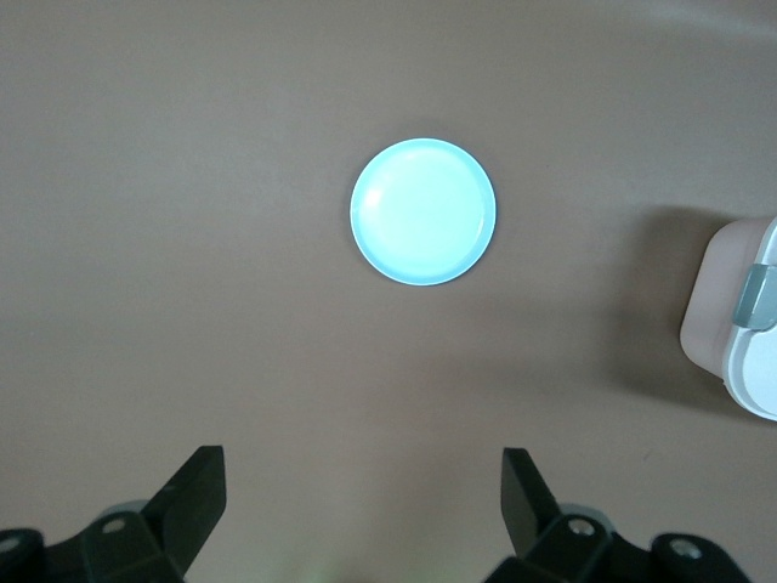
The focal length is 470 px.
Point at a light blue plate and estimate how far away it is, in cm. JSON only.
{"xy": [421, 203], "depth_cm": 61.1}
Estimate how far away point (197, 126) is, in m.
0.614
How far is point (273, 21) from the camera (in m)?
0.594
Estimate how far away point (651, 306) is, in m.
0.625
